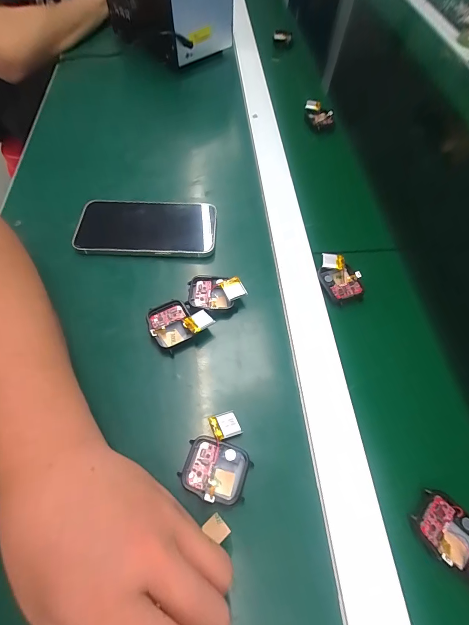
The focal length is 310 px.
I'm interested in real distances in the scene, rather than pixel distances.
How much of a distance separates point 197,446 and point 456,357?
113.3 cm

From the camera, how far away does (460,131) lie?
0.991m

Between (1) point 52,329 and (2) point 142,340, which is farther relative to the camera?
(2) point 142,340

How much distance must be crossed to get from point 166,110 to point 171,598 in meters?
0.709

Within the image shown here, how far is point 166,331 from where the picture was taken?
0.903 feet

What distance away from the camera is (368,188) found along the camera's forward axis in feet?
4.093

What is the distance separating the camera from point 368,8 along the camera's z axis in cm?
109.8

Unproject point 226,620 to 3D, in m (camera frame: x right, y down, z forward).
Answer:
(-0.004, 0.151, 0.150)

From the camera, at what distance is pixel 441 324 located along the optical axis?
3.518ft

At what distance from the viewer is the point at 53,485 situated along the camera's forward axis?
0.537 feet

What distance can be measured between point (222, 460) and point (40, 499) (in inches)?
4.44

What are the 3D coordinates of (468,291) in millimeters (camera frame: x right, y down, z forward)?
(778, -69, 1016)

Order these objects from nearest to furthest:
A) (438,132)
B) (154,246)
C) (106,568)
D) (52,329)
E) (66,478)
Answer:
(106,568) → (66,478) → (52,329) → (154,246) → (438,132)

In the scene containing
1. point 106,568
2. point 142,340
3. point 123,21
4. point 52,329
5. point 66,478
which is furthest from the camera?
point 123,21

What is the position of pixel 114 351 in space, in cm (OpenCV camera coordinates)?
(-10.4, 3.4, 26.5)

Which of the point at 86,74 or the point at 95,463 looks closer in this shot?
the point at 95,463

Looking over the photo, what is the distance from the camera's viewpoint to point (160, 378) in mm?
253

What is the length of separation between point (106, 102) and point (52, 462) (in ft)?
2.179

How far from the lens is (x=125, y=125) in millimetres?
659

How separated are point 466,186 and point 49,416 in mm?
1329

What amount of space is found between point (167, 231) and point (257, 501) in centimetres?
59.9

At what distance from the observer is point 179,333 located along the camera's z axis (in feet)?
0.903

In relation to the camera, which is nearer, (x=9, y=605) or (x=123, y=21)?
(x=9, y=605)
